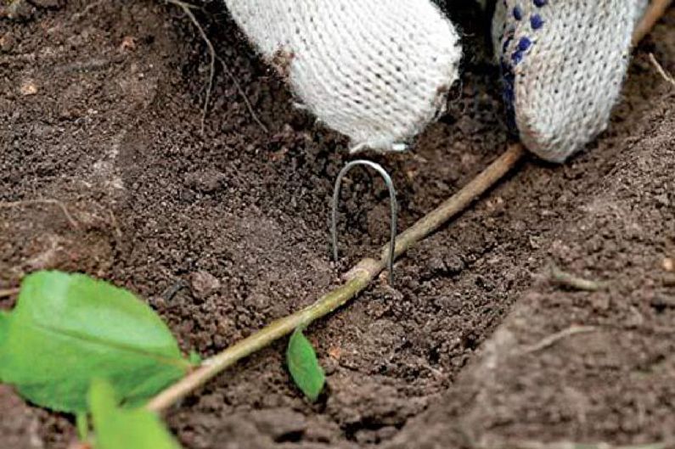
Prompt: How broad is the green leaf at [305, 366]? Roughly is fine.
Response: 7 mm

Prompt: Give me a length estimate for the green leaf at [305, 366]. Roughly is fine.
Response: 17 mm

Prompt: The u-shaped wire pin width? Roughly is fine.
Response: 18 mm

